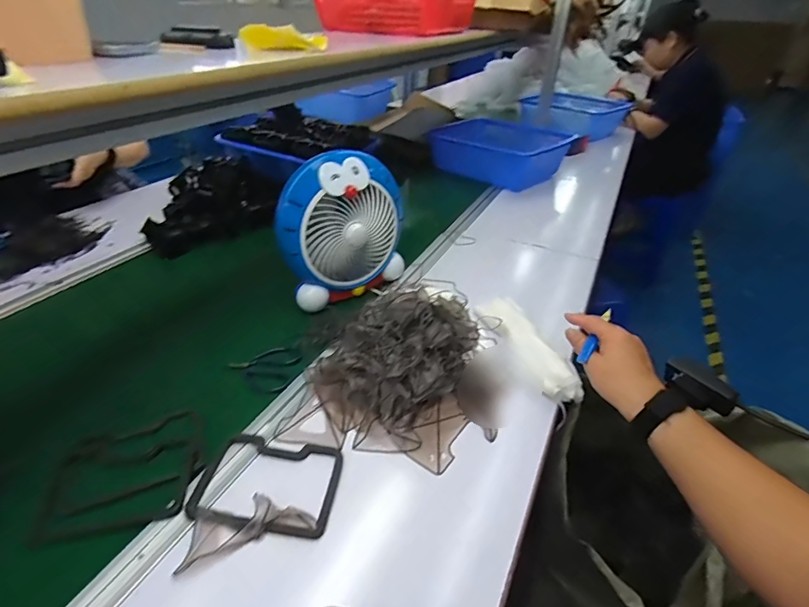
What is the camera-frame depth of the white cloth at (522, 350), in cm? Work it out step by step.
Edge pixels: (487, 302), (576, 401)
Physical span parallel to the image plane: about 20.7 cm
Span in the image = sqrt((576 - 487)^2 + (401 - 302)^2) = 133 px
Focal length: about 430 px
Distance = focal length * physical span / span in the image = 430 * 20.7 / 133 = 66.9 cm
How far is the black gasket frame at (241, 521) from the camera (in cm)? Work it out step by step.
Edge pixels: (201, 475), (335, 496)
Physical span parallel to the image plane: about 15.1 cm
Span in the image = sqrt((335 - 201)^2 + (496 - 475)^2) = 136 px
Distance = focal length * physical span / span in the image = 430 * 15.1 / 136 = 47.7 cm
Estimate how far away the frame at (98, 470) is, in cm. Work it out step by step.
Edge pixels: (29, 543), (198, 415)
Physical span parallel to the image plane: about 24.0 cm
Span in the image = sqrt((198 - 29)^2 + (543 - 415)^2) = 212 px
Distance = focal length * physical span / span in the image = 430 * 24.0 / 212 = 48.7 cm
